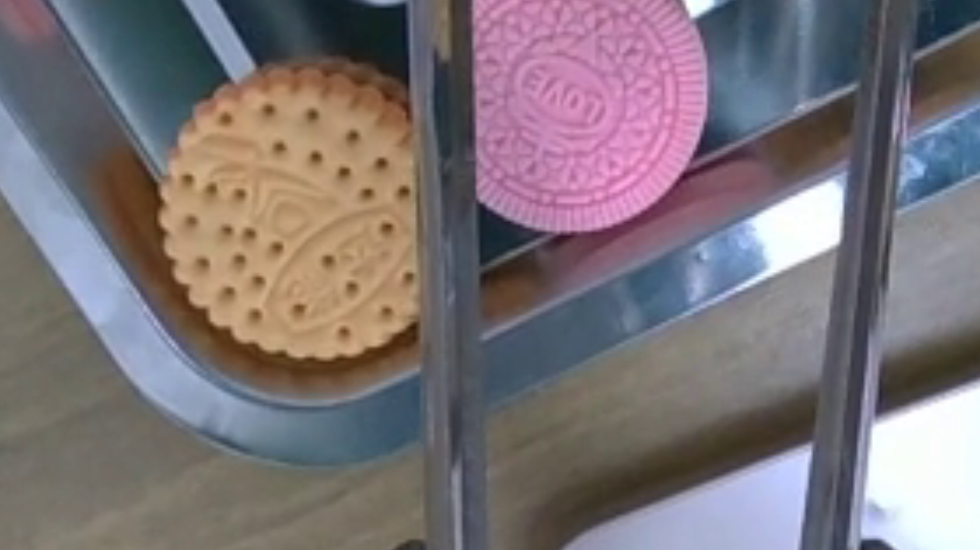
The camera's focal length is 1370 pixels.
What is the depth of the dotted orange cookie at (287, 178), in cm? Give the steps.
Real size ≈ 4.8 cm
Endpoints: (284, 68), (293, 356)
Size in the image = √((293 - 284)² + (356 - 68)²) = 288 px
Depth = focal length × real size / size in the image = 1370 × 4.8 / 288 = 22.8 cm
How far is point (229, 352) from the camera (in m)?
0.237
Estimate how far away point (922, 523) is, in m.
0.250
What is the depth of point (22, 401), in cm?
24.8
